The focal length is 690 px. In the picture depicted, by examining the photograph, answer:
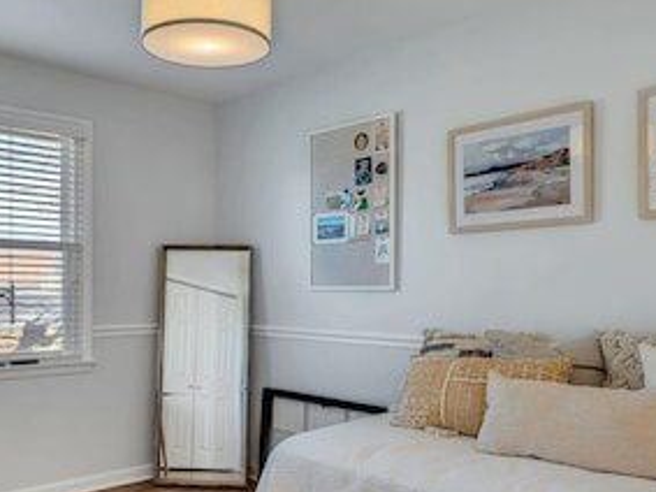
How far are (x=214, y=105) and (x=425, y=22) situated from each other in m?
1.73

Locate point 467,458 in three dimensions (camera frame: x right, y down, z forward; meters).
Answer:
(0.46, 0.72, 2.36)

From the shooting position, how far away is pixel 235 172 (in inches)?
177

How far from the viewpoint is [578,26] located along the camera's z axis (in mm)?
3065

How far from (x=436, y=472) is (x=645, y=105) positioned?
164 cm

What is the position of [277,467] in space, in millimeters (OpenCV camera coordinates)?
(-196, 827, 2515)

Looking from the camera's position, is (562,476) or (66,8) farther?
(66,8)

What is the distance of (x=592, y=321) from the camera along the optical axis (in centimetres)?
297

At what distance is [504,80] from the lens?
3270mm

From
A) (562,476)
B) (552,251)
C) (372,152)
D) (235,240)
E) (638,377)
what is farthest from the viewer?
(235,240)

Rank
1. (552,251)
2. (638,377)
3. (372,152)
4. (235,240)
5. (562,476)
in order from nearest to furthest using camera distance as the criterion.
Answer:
(562,476) < (638,377) < (552,251) < (372,152) < (235,240)

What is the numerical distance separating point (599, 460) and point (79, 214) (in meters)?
2.93

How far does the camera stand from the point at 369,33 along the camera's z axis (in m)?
3.51

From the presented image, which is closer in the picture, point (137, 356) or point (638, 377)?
point (638, 377)

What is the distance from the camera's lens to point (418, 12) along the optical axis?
329 cm

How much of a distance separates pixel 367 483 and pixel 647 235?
1.48 metres

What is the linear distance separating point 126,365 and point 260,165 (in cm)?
149

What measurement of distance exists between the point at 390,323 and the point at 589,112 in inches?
52.5

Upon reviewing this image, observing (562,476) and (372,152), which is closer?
(562,476)

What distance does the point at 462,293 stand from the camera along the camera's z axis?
132 inches

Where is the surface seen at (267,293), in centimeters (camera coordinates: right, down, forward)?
(-39, 30, 422)

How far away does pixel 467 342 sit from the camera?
3.04m

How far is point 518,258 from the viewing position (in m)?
3.19
